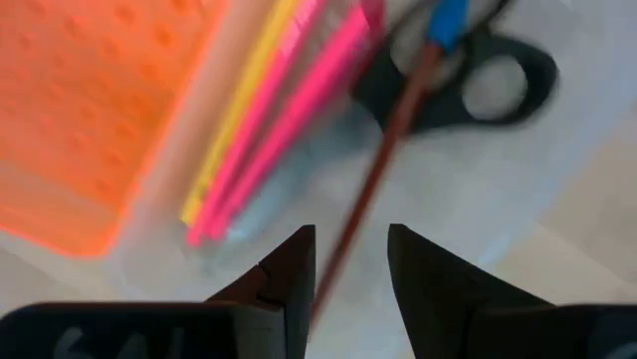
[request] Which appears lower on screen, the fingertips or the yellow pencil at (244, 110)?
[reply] the fingertips
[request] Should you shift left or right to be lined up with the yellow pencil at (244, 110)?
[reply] left
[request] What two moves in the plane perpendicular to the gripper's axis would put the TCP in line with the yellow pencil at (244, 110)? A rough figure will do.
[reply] left: 4 cm / up: 4 cm
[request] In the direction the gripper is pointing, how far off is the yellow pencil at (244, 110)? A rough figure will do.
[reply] 3 cm
